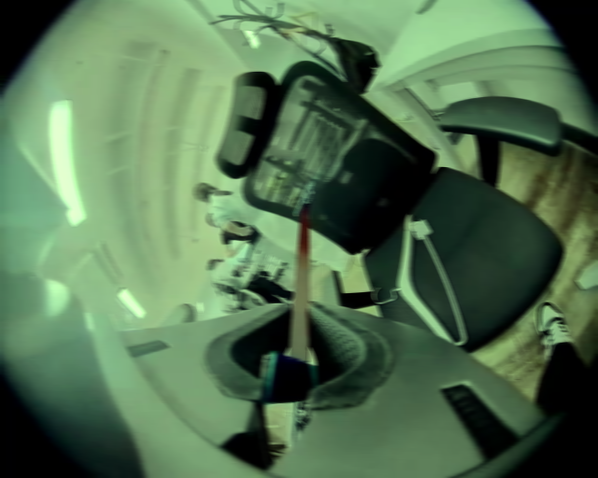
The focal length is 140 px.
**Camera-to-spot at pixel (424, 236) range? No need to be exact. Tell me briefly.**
Somewhere near 352 mm.

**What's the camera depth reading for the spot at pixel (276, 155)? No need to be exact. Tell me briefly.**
Approximately 445 mm.

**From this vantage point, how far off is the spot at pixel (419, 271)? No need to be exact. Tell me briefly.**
Approximately 333 mm.

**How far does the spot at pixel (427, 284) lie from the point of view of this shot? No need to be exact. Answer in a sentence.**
It's 295 mm away.

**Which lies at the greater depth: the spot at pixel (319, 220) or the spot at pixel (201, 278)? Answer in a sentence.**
That would be the spot at pixel (201, 278).

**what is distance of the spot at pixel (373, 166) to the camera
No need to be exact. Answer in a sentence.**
It's 379 mm away.

